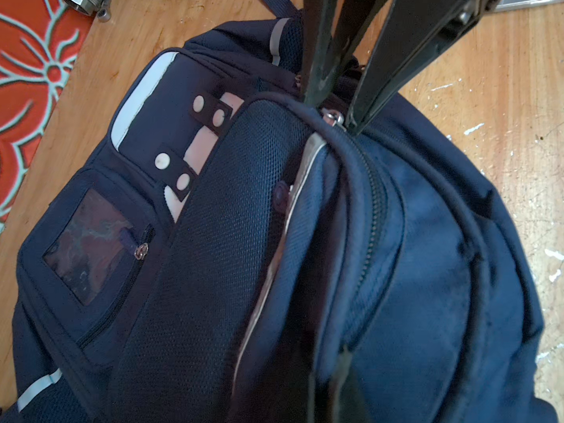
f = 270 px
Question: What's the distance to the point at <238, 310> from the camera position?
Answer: 13.2 centimetres from the camera.

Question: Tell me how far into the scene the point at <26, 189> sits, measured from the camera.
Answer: About 42.0 centimetres from the camera.

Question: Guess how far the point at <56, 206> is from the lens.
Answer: Roughly 31.0 centimetres.

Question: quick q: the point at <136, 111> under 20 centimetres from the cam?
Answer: No.

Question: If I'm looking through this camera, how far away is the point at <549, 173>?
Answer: Close to 19.5 centimetres.

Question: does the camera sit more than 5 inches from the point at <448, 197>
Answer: No.

